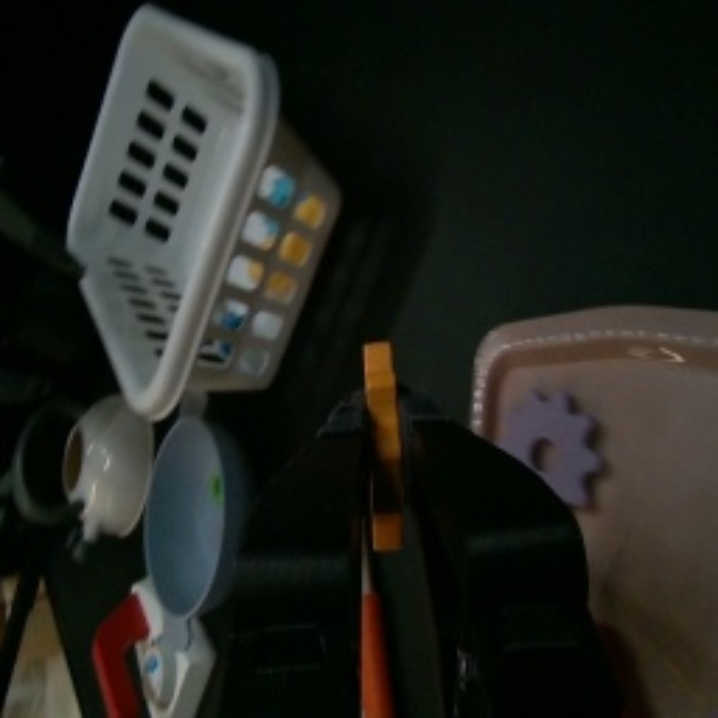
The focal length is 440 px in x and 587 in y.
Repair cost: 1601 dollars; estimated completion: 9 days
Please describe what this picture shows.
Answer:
The picture shows a dimly lit dark surface with a white plastic basket, a blue-grey rounded dish, a pale tray containing a purple gear-shaped piece, and a dark gripper in the foreground.
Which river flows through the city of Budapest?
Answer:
The Danube flows through Budapest.
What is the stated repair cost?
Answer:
The stated repair cost is 1601 dollars.
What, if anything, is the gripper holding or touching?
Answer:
A thin orange piece.
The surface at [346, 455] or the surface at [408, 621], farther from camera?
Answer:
surface at [408, 621]
